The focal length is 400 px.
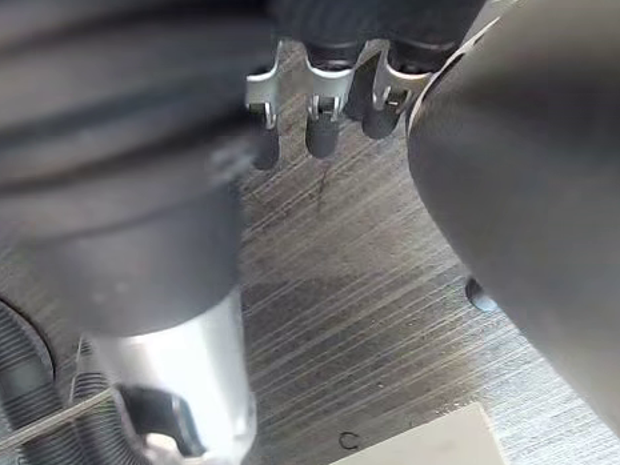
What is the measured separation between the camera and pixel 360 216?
0.645 metres

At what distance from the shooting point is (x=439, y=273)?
2.159ft

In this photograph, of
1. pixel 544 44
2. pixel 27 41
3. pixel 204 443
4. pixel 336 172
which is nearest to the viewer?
pixel 27 41

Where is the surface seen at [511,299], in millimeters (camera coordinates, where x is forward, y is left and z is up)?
(94, -45, -15)

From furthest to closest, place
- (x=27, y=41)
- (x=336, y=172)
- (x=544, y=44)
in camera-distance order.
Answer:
1. (x=336, y=172)
2. (x=544, y=44)
3. (x=27, y=41)

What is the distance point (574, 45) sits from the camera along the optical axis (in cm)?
7.5

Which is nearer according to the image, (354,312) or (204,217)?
(204,217)

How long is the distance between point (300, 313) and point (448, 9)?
2.164ft

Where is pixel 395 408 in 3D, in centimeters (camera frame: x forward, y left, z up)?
(74.0, -15.8, -32.8)

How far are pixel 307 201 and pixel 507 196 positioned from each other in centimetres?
56.6

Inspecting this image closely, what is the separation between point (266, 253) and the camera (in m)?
0.681

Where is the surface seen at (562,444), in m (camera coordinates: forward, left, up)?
(0.727, -0.450, -0.381)

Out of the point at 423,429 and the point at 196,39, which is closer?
the point at 196,39

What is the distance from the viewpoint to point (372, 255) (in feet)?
2.170

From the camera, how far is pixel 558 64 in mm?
77

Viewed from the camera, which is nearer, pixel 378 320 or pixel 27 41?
pixel 27 41

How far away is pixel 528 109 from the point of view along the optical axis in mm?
81

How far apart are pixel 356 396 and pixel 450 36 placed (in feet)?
2.409

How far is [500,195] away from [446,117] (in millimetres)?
33

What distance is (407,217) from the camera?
0.638 meters

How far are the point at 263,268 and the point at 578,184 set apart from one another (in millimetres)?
640

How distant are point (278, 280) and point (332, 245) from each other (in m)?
0.115

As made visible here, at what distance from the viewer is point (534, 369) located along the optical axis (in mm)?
691
